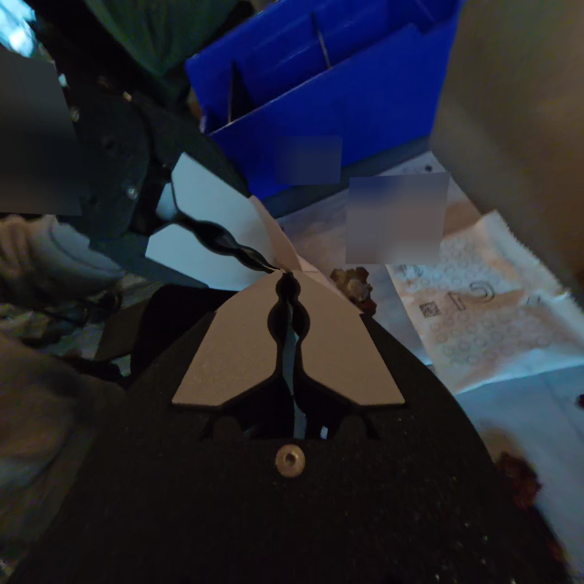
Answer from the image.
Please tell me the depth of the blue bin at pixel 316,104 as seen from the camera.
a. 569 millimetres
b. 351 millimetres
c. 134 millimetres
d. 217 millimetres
d
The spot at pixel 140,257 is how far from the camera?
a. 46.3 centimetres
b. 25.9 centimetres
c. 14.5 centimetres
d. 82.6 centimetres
c
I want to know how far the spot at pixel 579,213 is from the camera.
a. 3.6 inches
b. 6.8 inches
b
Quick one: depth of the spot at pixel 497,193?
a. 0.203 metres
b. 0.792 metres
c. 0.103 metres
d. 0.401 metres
a
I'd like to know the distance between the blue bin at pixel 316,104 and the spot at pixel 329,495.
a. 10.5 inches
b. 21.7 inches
a
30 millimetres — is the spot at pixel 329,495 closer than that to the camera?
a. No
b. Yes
a
